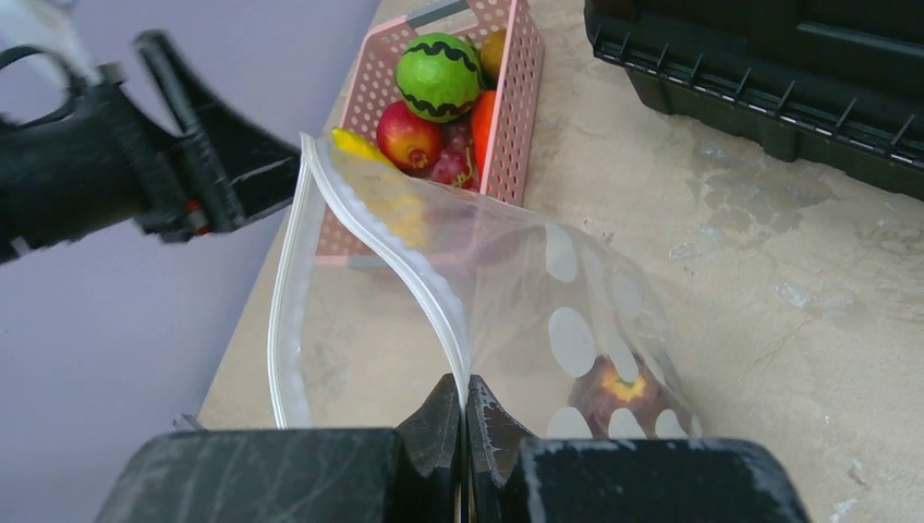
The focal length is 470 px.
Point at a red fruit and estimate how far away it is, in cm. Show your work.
Position in the image: (409, 136)
Endpoints: (379, 120), (436, 158)
Size in pixels = √((436 - 379)² + (158 - 120)²) = 69 px
True size ≈ 7.2 cm
Distance = focal length · true size / size in pixels = 470 · 7.2 / 69 = 49.0 cm
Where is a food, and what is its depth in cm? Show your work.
Position in the image: (437, 73)
Endpoints: (403, 53), (474, 101)
Size in pixels = √((474 - 403)² + (101 - 53)²) = 86 px
True size ≈ 7.8 cm
Distance = focal length · true size / size in pixels = 470 · 7.8 / 86 = 42.6 cm
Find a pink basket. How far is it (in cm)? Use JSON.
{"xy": [364, 114], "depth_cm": 55.2}
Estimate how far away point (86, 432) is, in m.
0.577
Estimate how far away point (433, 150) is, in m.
0.507
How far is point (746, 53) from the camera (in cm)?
26.4
